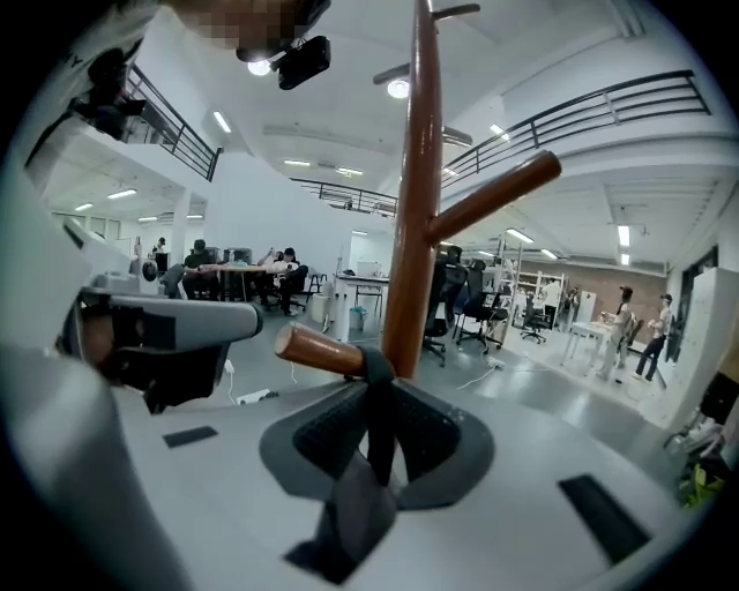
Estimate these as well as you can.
Question: how far away is the longer peg at [497, 189] from point [409, 197]
Use a full sentence.
Answer: In the real scene, point [409, 197] and the longer peg at [497, 189] are separated by 0.2ft, point to point.

